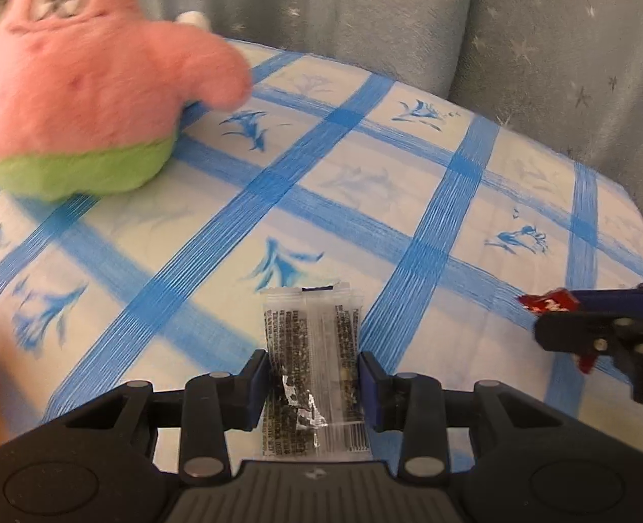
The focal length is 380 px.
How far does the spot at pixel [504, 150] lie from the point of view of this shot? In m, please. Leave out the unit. 0.311
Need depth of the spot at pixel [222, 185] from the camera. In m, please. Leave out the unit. 0.257
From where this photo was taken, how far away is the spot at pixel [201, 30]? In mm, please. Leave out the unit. 200
